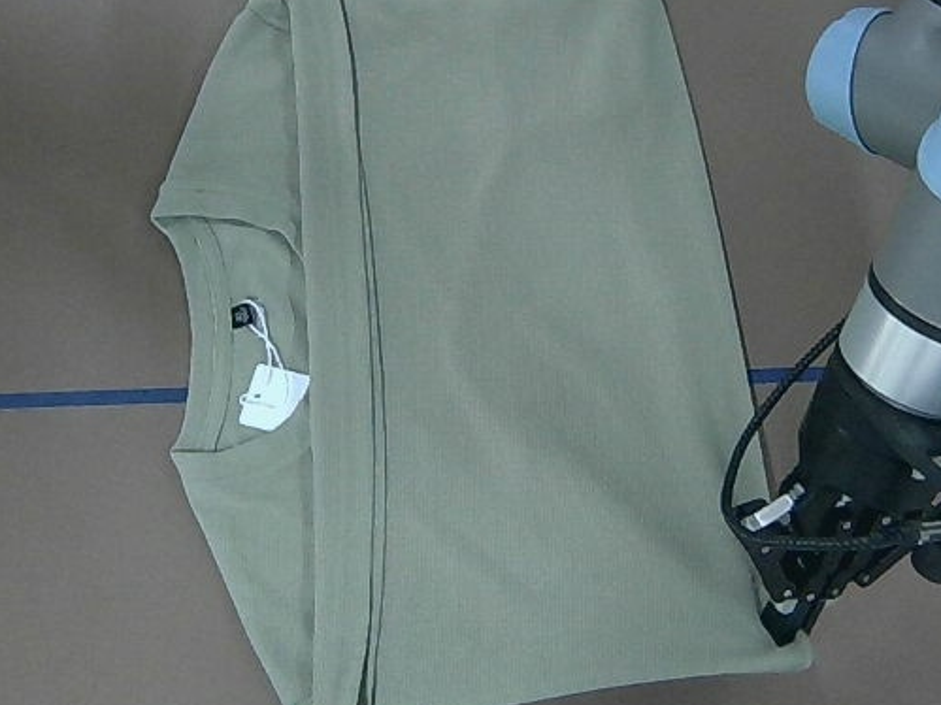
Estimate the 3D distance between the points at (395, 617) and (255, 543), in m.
0.096
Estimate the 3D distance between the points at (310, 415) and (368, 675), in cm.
16.0
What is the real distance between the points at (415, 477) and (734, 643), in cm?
21.5
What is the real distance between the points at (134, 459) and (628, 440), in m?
0.308
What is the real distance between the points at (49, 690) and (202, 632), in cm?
9.0
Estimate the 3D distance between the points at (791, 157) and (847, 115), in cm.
18.6
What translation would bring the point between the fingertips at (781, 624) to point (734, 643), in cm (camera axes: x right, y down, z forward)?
-1.8, 2.7, 5.0
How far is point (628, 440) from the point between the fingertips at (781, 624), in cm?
14.7
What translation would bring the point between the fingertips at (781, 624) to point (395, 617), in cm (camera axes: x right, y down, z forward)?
-21.9, 0.8, 4.1
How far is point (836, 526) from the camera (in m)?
0.652
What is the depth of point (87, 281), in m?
0.853
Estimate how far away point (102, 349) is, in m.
0.839
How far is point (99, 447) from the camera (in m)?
0.810
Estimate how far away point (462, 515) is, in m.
0.792
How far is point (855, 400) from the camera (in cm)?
61.5
